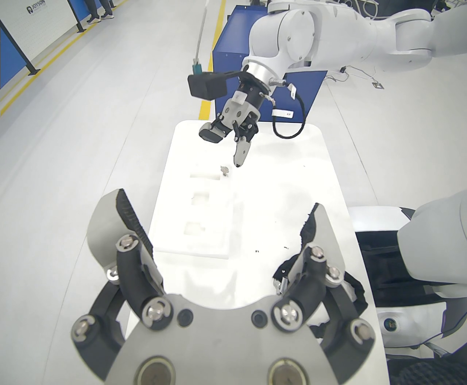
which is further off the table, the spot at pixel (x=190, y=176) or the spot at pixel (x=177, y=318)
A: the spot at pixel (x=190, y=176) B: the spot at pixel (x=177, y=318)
B

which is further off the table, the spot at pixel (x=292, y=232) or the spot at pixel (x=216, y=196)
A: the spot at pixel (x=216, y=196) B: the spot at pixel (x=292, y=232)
A

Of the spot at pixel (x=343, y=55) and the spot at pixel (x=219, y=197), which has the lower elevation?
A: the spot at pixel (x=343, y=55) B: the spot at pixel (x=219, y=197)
B

